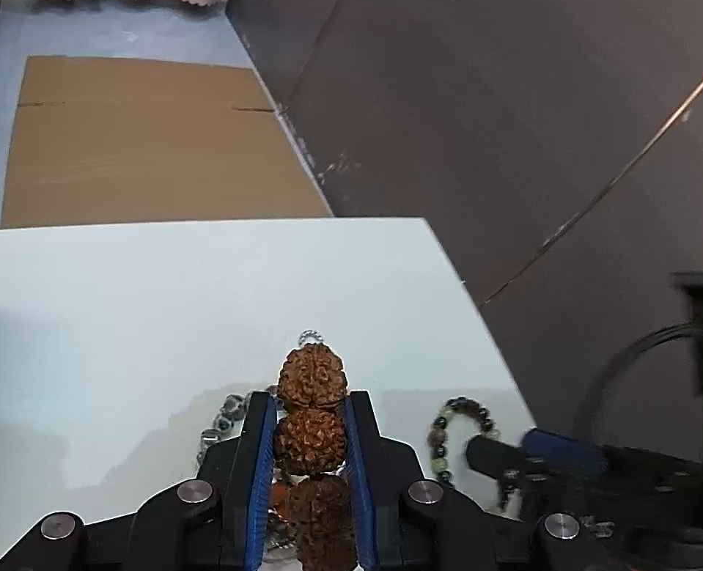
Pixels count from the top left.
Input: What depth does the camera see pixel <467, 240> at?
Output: 732 millimetres
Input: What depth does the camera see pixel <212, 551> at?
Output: 62 millimetres
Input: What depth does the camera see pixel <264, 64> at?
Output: 1215 millimetres
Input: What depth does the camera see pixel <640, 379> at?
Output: 503 millimetres
